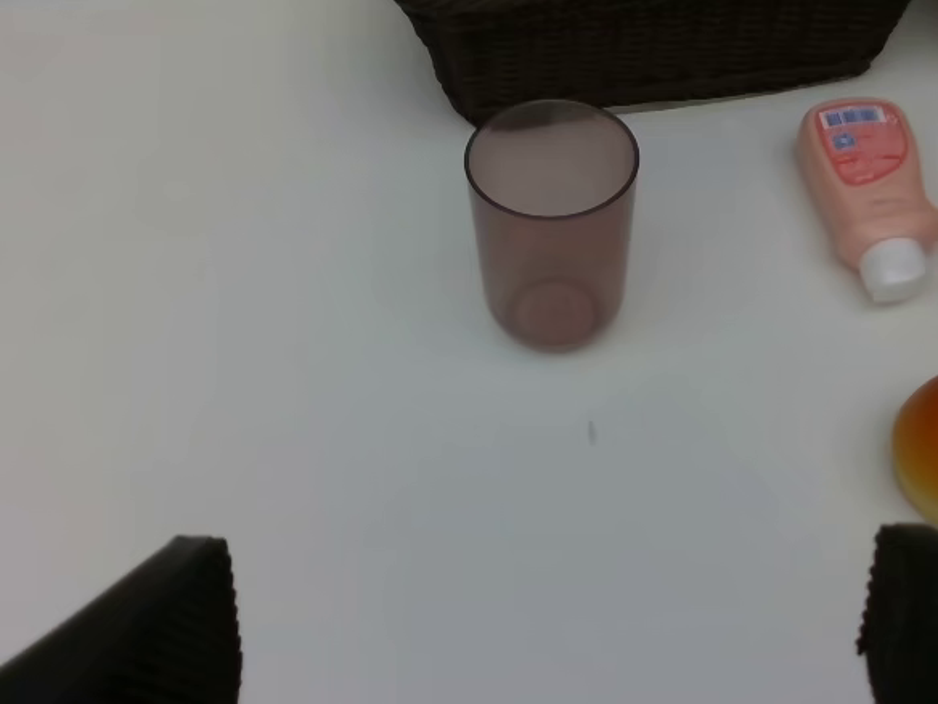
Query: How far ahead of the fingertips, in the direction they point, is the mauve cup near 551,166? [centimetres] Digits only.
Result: 30.1
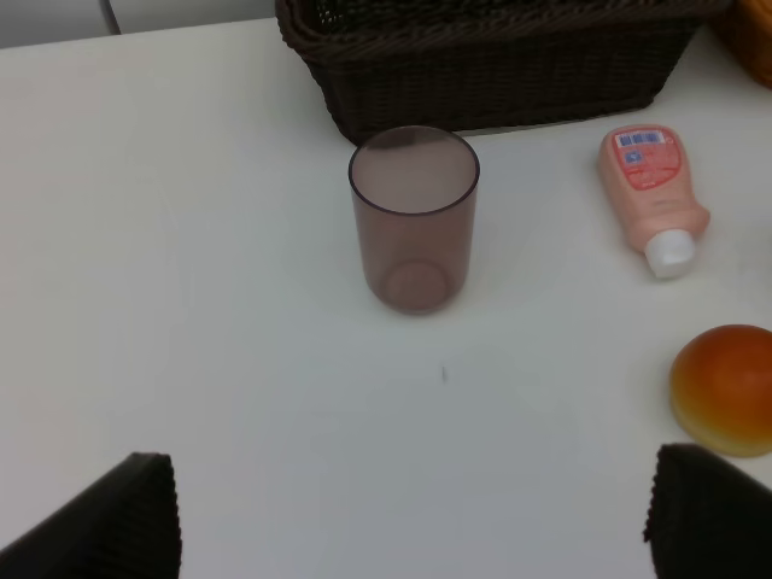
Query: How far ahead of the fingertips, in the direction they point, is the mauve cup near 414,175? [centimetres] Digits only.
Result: 30.1
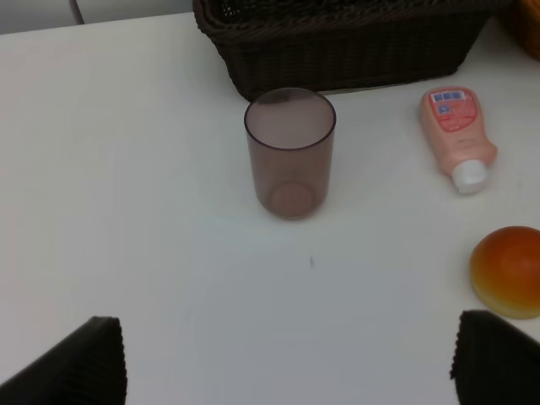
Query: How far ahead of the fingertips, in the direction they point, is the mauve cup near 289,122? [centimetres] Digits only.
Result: 30.1
